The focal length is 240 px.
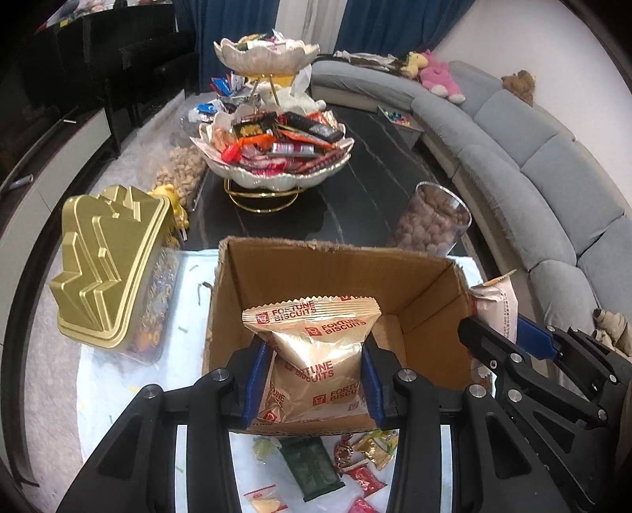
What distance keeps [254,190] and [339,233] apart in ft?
0.541

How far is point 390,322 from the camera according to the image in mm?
327

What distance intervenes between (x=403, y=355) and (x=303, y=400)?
0.255 m

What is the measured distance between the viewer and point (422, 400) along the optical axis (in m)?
0.062

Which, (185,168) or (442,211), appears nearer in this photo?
(442,211)

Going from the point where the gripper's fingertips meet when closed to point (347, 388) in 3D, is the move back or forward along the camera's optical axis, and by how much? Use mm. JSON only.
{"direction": "back", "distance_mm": 33}

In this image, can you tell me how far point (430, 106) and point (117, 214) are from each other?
170.5cm

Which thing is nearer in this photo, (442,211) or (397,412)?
(397,412)

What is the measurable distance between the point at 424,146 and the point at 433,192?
4.786 ft

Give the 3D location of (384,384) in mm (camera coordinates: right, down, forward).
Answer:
(24, 40, 73)

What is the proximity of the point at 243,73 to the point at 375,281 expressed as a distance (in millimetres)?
395

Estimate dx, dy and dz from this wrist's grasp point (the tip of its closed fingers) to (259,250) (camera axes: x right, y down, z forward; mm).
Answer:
(-45, -49, 70)

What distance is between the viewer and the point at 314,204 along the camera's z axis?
0.447m

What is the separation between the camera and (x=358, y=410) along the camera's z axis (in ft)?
0.348

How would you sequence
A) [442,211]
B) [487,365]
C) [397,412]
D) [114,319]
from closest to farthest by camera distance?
1. [397,412]
2. [487,365]
3. [114,319]
4. [442,211]

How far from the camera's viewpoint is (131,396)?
21.5 cm

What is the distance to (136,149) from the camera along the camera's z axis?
1.123 meters

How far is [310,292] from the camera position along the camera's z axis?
264 mm

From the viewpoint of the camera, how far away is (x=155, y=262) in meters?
0.242

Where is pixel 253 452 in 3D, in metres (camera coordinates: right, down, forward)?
(-0.070, 0.215, 0.217)

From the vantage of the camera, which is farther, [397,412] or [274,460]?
[274,460]

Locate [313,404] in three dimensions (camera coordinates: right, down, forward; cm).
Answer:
(0.0, 6.1, 9.5)

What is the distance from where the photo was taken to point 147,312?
223 millimetres

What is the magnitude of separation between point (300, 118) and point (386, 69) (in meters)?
1.710

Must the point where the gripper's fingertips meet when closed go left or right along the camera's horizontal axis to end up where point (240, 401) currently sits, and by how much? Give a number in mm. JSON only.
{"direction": "left", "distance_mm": 23}

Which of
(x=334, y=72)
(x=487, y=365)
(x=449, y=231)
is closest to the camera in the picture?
(x=487, y=365)

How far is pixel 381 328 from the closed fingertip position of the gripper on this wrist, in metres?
0.216
